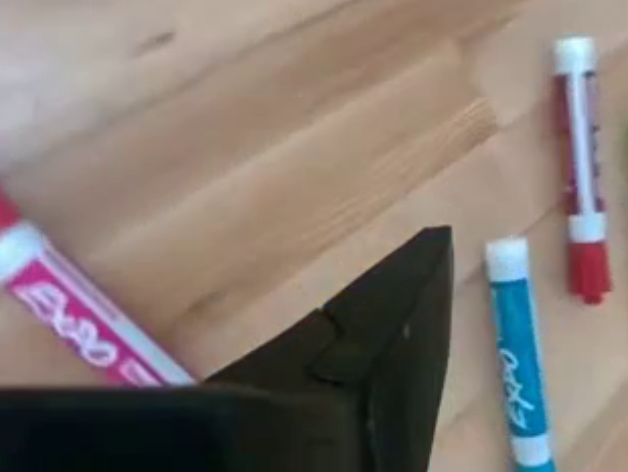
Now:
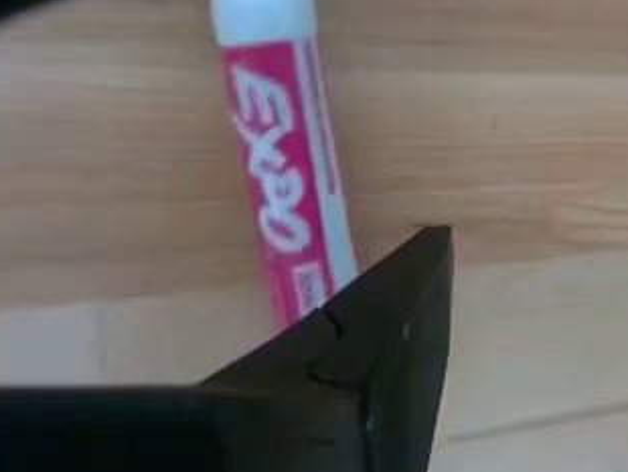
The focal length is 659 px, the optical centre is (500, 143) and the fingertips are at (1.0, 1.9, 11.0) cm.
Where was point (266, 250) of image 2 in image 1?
[98, 369]
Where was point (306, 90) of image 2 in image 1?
[63, 276]
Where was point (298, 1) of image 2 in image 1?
[27, 234]
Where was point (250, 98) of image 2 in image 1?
[34, 300]
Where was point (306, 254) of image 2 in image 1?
[121, 358]
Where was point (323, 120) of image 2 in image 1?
[84, 285]
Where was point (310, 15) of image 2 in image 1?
[40, 237]
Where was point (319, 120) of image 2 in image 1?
[81, 286]
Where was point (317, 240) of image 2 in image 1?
[122, 348]
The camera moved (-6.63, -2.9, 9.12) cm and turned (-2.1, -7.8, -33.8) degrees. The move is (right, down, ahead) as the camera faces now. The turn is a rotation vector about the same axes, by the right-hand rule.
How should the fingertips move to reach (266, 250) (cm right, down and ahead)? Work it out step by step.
In image 1: (98, 369)
Lens distortion: small
Corrected for the turn = (98, 369) rotated by (2.1, 7.8, 33.8) degrees = (165, 112)
Disparity in y = 112 - 250 = -138 px
Pixels from centre = 112 - 143 = -31 px
Depth = (focal length · move down - pixels from centre · move ahead) / disparity = (659 · (-2.9) - (-31) · 9.12) / (-138) = (-1911.1 - (-282.72)) / (-138) = -1628.38 / (-138) = 11.8 cm
Right of the camera = (x - centre x) · depth / focal length = (266 - 500) · 11.8 / 659 = -4.2 cm
Down from the camera = (y - centre y) · depth / focal length = (250 - 143) · 11.8 / 659 = 1.9 cm
From the fingertips = (right, down, depth) - fingertips = (-4.2, 1.9, 11.8) - (1.0, 1.9, 11.0) = (-5.2, 0.0, 0.8) cm
Would closing now pinch that exact spot? no
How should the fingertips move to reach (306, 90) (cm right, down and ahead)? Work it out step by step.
In image 1: (63, 276)
Lens distortion: small
Corrected for the turn = (63, 276) rotated by (2.1, 7.8, 33.8) degrees = (185, 23)
Disparity in x = 185 - 306 = -121 px
Pixels from centre = 185 - 500 = -315 px
Depth = (focal length · move right - pixels from centre · move ahead) / disparity = (659 · (-6.63) - (-315) · 9.12) / (-121) = (-4369.17 - (-2872.8)) / (-121) = -1496.37 / (-121) = 12.4 cm
Right of the camera = (x - centre x) · depth / focal length = (306 - 500) · 12.4 / 659 = -3.7 cm
Down from the camera = (y - centre y) · depth / focal length = (90 - 143) · 12.4 / 659 = -1.0 cm
From the fingertips = (right, down, depth) - fingertips = (-3.7, -1.0, 12.4) - (1.0, 1.9, 11.0) = (-4.7, -2.9, 1.4) cm
Would closing now pinch that exact spot? no
